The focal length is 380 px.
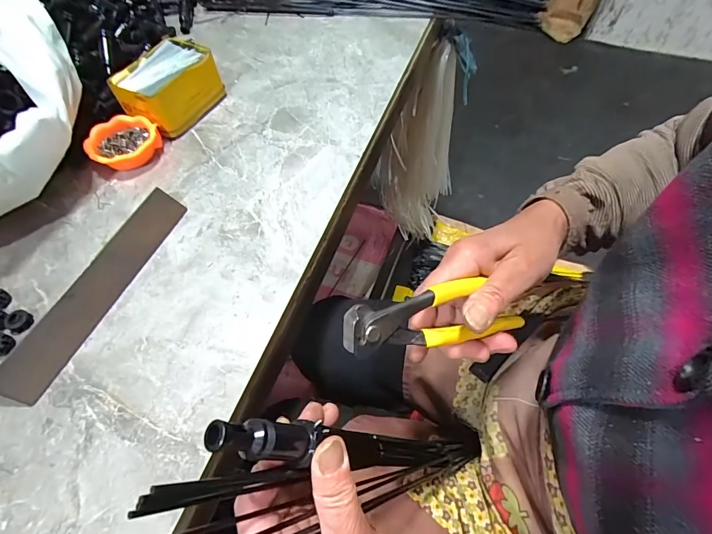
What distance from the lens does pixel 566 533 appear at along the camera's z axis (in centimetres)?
30.5

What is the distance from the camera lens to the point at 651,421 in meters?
0.20

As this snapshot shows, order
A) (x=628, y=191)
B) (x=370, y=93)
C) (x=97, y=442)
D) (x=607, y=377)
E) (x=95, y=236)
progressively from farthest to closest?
1. (x=370, y=93)
2. (x=95, y=236)
3. (x=628, y=191)
4. (x=97, y=442)
5. (x=607, y=377)

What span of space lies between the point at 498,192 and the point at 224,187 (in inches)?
51.10

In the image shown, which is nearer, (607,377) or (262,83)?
(607,377)

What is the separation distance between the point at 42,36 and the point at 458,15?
1.900ft

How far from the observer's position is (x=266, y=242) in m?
0.39

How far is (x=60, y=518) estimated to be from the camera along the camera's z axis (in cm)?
26.6

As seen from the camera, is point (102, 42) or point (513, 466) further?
point (102, 42)

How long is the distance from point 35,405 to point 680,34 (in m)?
2.73

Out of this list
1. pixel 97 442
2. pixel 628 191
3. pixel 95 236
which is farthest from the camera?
pixel 95 236

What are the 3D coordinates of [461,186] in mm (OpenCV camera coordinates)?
(412, -314, 1502)

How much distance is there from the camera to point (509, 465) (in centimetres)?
36.1

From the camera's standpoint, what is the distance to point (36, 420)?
303mm

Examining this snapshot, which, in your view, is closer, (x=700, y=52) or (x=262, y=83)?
(x=262, y=83)

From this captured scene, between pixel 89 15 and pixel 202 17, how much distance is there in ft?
0.60

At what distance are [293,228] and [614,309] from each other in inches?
11.17

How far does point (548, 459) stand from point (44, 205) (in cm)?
57.4

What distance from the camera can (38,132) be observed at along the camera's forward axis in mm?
359

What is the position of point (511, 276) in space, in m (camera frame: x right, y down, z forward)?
(0.106, 0.006, 0.263)

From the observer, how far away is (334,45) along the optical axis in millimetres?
594

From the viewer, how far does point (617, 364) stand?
0.723 ft

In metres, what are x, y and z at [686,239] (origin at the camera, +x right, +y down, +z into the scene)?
(0.186, -0.015, 0.216)
